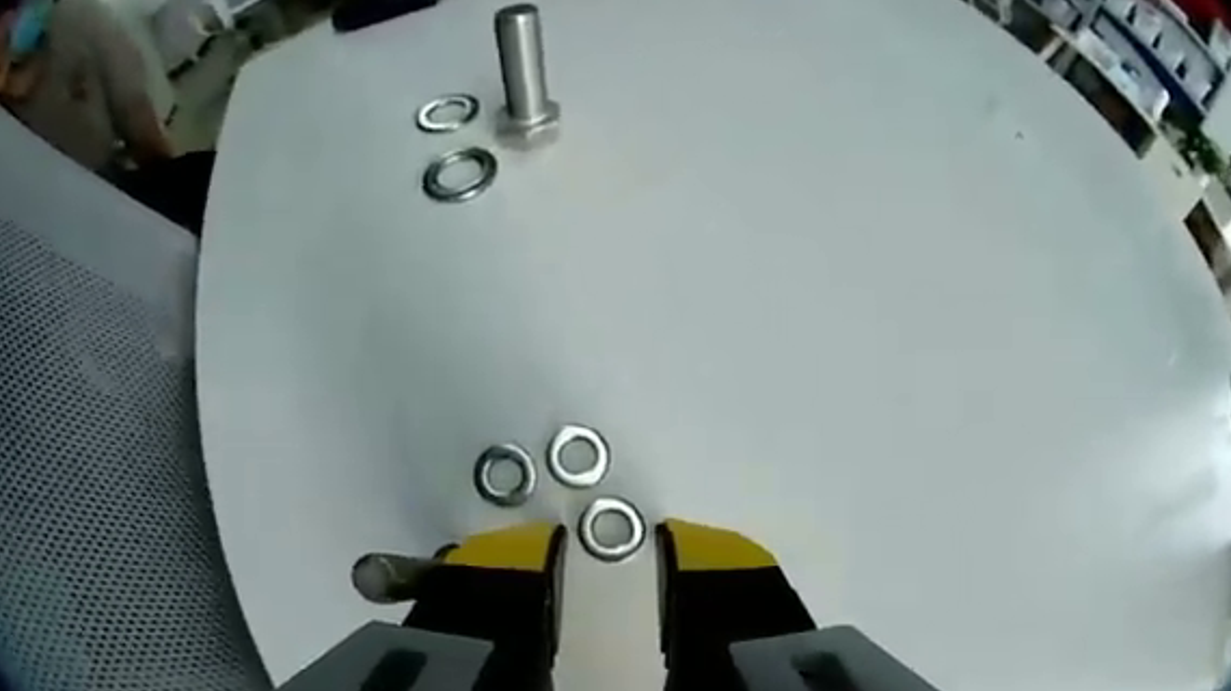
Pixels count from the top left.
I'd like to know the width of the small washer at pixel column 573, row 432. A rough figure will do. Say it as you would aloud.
two centimetres
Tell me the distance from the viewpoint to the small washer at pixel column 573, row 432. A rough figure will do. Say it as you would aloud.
fourteen centimetres
